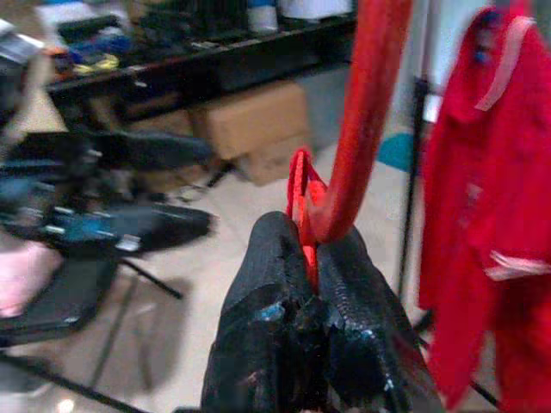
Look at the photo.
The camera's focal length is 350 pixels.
- the spot at [249, 274] depth (from camera): 6.6 centimeters.
- the spot at [112, 235] depth: 15.4 centimeters.
- Euclidean distance the spot at [160, 237] to the spot at [13, 257]: 80.2 centimeters.
- sensor-to-spot at [13, 257] distance: 75.6 centimeters.
- the spot at [50, 391] observed depth: 95.2 centimeters.
